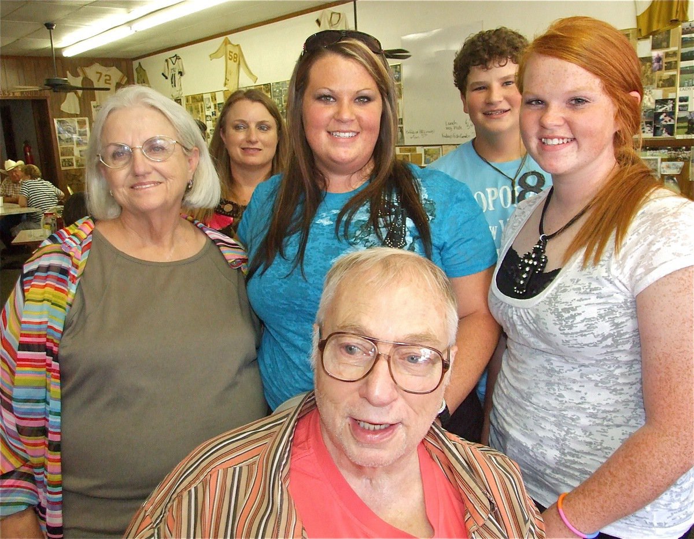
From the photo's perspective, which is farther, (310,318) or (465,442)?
(310,318)

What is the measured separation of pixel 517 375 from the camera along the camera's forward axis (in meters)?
1.46

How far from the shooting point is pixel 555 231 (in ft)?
4.70

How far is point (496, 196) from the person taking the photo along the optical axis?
218 cm

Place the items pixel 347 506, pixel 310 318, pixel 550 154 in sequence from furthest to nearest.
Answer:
pixel 310 318
pixel 550 154
pixel 347 506

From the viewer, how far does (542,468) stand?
1.39 metres

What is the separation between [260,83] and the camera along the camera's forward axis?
827 cm

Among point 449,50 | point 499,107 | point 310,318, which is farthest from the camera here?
point 449,50

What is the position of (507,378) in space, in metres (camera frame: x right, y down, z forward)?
(0.44, 0.30, 1.51)

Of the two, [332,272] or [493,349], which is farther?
[493,349]

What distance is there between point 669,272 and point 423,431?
59 cm

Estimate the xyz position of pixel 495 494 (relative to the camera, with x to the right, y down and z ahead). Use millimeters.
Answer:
(318, 482, 1173)

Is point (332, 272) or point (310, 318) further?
point (310, 318)

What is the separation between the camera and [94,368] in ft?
4.92

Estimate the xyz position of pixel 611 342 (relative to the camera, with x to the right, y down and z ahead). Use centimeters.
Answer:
(59, 16, 122)

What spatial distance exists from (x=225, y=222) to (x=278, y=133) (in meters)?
0.69

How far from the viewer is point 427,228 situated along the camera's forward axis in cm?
155

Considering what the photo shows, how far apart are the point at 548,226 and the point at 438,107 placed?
4864 mm

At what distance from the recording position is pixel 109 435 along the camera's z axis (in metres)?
1.53

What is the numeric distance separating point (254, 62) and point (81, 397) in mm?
7611

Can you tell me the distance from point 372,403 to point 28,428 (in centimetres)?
102

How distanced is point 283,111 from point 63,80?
3.26 m

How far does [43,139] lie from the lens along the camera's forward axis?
11.7m
